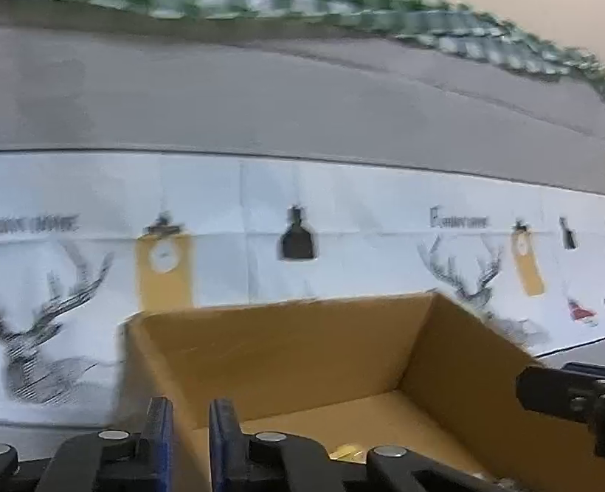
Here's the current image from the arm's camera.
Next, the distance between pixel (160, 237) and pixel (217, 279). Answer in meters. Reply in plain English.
Measured point to point, pixel (160, 237) and pixel (217, 279) are 0.079 metres apart.
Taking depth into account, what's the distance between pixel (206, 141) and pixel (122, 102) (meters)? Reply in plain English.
The Euclidean distance from pixel (206, 141) to pixel (122, 102) measures 0.105 metres.
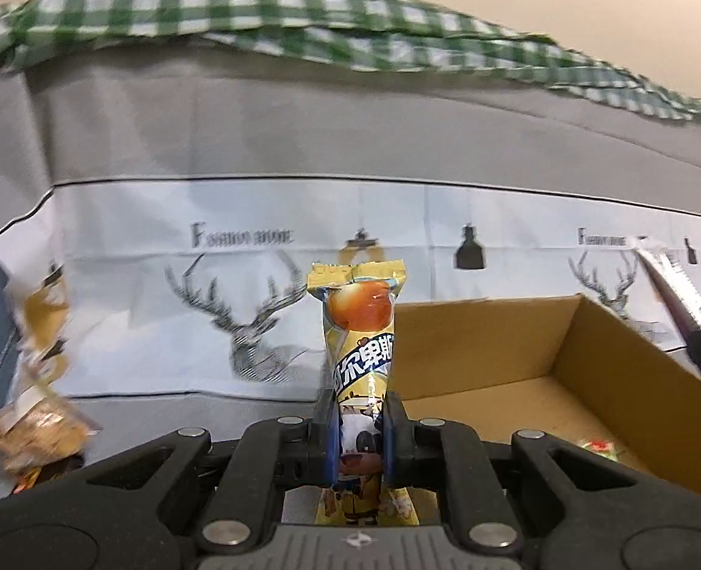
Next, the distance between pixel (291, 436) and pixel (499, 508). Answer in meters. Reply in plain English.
Measured point to point, pixel (291, 436) and pixel (499, 508) are 0.053 metres apart.
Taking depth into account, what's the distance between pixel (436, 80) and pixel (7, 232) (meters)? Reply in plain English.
The Euclidean distance from pixel (436, 80) to pixel (7, 232) measures 0.578 metres.
